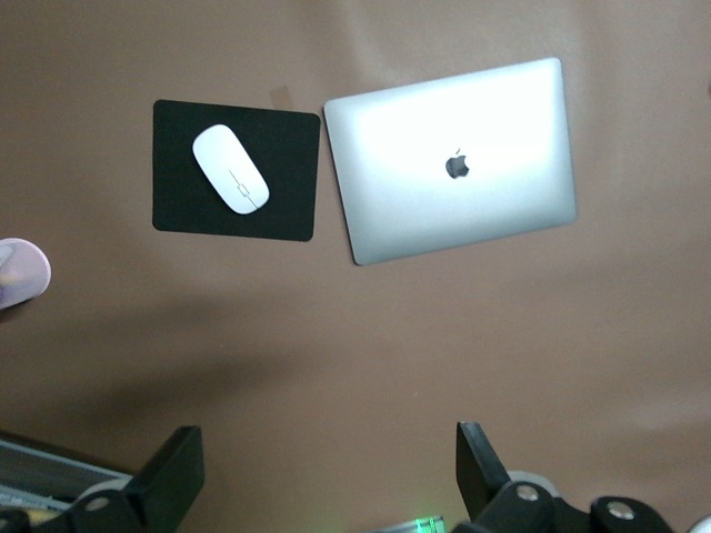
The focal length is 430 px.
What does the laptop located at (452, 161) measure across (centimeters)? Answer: ~20.9 cm
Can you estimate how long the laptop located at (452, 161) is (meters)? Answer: ~0.301 m
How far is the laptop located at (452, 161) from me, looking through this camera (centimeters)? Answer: ~54.9 cm
